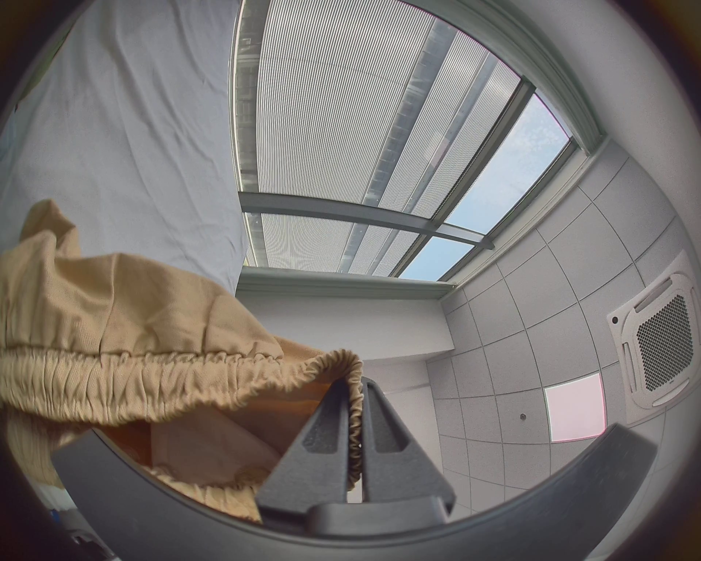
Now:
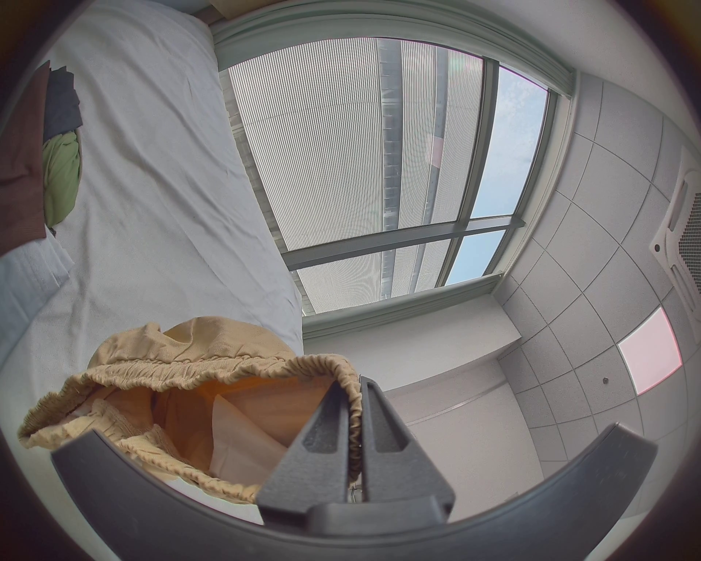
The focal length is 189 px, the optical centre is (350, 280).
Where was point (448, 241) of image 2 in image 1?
[416, 235]
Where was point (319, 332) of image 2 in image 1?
[257, 286]
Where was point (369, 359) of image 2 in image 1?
[303, 327]
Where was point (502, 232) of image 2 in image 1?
[469, 247]
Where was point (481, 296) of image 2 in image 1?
[429, 299]
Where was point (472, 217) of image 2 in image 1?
[446, 222]
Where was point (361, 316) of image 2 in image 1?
[306, 282]
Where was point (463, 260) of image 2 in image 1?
[423, 259]
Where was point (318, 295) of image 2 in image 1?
[269, 247]
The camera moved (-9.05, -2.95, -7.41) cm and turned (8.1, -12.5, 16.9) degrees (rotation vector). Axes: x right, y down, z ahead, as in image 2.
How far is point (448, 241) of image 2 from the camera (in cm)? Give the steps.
In image 1: (416, 235)
Lens distortion: too large to triangulate
Estimated depth ≈ 173.7 cm
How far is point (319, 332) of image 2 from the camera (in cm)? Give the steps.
In image 1: (257, 286)
Lens distortion: small
Corrected for the turn = (257, 286) rotated by (-8.1, 12.5, -16.9) degrees = (311, 331)
Disparity in x = 311 - 319 = -8 px, too small to triangulate
Estimated depth ≈ 204.1 cm
